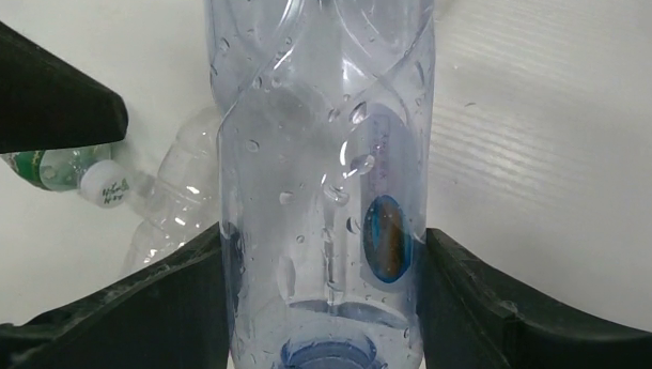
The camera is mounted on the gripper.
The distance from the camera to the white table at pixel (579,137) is two hundred forty-six millimetres.
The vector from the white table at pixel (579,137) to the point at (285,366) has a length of two hundred thirteen millimetres.
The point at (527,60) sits two hundred fifty-seven millimetres from the camera.
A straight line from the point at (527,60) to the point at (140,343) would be two hundred fifty-three millimetres long.
